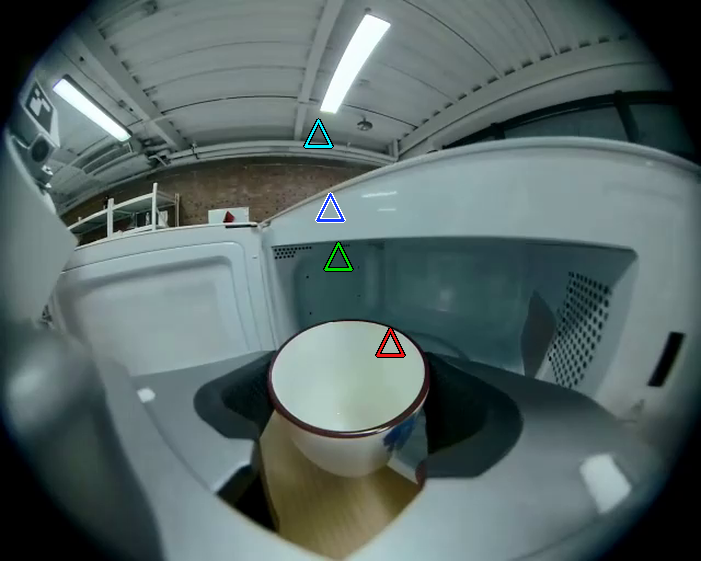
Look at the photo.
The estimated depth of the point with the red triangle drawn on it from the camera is 88mm.
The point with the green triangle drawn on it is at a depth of 309mm.
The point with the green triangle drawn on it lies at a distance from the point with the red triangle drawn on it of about 238mm.
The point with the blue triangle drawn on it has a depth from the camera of 103mm.
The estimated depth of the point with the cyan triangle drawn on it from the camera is 2150mm.
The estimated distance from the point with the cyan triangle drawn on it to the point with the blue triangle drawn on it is 3119mm.
